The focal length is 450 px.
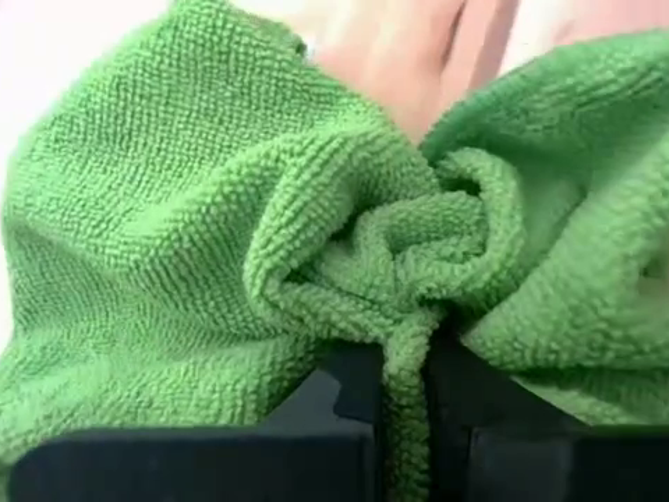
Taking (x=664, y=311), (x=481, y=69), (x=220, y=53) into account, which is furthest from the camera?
(x=481, y=69)

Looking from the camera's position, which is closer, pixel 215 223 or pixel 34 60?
pixel 215 223

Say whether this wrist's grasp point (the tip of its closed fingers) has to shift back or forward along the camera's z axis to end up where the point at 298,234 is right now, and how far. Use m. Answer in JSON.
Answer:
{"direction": "back", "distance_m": 0.020}

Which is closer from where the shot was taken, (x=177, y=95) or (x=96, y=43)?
(x=177, y=95)

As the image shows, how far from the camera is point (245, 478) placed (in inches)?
1.40

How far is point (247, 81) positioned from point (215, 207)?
0.103ft

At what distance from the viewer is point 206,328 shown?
9.9 centimetres

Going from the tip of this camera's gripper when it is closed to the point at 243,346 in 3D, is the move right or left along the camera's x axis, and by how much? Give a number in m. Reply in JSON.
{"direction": "left", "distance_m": 0.034}

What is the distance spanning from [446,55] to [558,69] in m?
0.047

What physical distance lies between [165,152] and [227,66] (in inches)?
0.96

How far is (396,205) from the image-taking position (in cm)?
9.6

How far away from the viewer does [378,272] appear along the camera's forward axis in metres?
0.090

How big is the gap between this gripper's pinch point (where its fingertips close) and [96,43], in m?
0.179

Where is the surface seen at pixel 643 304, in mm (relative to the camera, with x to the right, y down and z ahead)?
(57, 10, 80)

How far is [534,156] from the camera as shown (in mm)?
98

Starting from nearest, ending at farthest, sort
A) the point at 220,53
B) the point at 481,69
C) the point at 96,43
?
the point at 220,53 < the point at 481,69 < the point at 96,43

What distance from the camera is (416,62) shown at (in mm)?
133

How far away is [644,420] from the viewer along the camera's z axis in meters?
0.080

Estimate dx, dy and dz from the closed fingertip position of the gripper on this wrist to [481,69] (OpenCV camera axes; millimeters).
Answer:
(26, -71, 16)

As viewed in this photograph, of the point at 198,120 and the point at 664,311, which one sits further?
the point at 198,120

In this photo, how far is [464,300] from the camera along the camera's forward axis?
89 mm

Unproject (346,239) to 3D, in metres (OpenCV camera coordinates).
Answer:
(0.003, -0.002, 0.096)

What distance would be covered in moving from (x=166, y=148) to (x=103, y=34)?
126mm

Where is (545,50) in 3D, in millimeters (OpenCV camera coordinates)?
(57, -54, 120)

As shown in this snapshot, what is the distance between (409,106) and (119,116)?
7.5 cm

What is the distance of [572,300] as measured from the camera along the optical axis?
81mm

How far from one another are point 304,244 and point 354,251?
11mm
